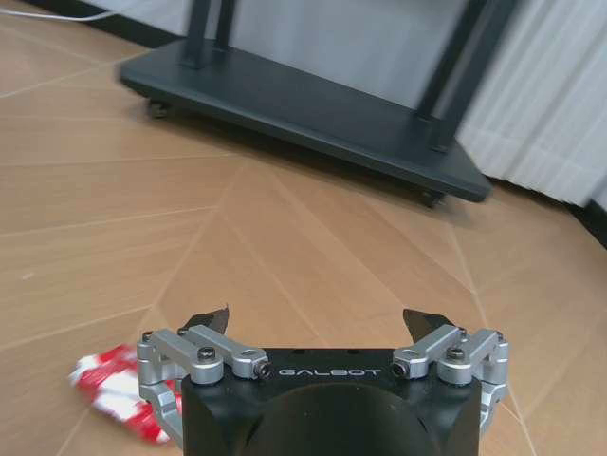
<question>From where the camera stands, is point <389, 250> or point <263, 25> closer?</question>
<answer>point <389, 250></answer>
<question>Out of point <120, 274> and point <93, 172>, which one is the farther away?</question>
<answer>point <93, 172></answer>
<question>Point <514, 441> and point <181, 70>: which one is nearer to the camera?</question>
<answer>point <514, 441></answer>
<question>Estimate the camera's range to point <557, 424>. Answer in cm. Roughly is fine. Leave out the unit.</question>
<answer>35</answer>
